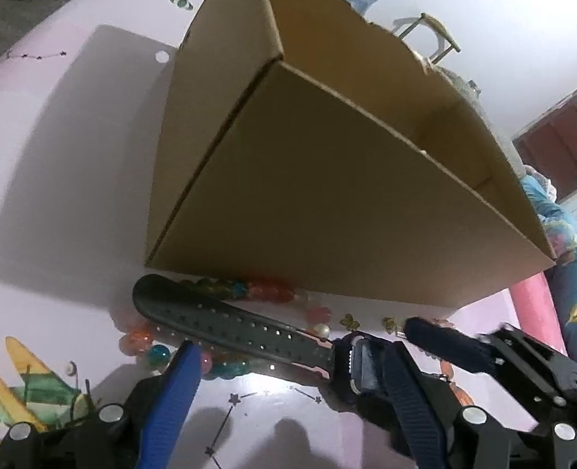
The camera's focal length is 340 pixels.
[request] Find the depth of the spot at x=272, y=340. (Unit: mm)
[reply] 154 millimetres.
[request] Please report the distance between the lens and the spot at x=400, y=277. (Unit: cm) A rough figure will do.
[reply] 20 centimetres.
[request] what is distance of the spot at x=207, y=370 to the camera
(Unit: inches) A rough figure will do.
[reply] 5 inches.
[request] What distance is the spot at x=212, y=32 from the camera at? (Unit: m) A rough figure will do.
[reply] 0.14 metres.
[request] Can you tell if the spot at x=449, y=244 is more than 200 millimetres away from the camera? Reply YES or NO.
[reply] NO.
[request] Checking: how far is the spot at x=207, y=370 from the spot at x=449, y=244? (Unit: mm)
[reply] 133 millimetres.
